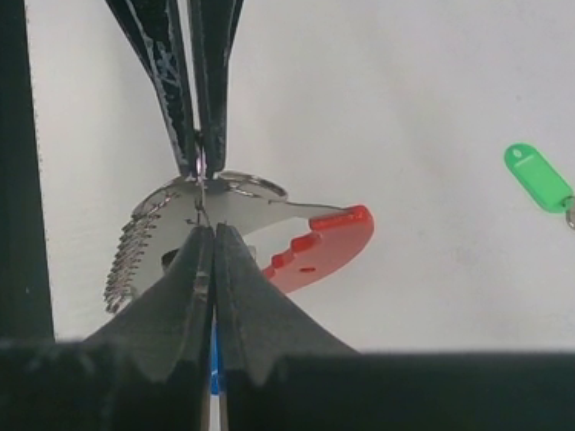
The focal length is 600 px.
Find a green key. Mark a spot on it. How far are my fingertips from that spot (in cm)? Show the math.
Where the fingertips would meet: at (213, 243), depth ~ 14.9 cm
Green key: at (543, 183), depth ~ 35.1 cm
Ahead = object depth - fingertip depth = 35.1 - 14.9 = 20.2 cm
Right of the fingertips ~ 19.3 cm
Down from the fingertips ~ -1.1 cm
Total distance = sqrt(ahead**2 + right**2 + down**2) = sqrt(20.2**2 + 19.3**2 + (-1.1)**2) = 28.0 cm
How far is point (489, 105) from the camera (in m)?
0.378
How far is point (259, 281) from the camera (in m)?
0.107
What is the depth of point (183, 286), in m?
0.104
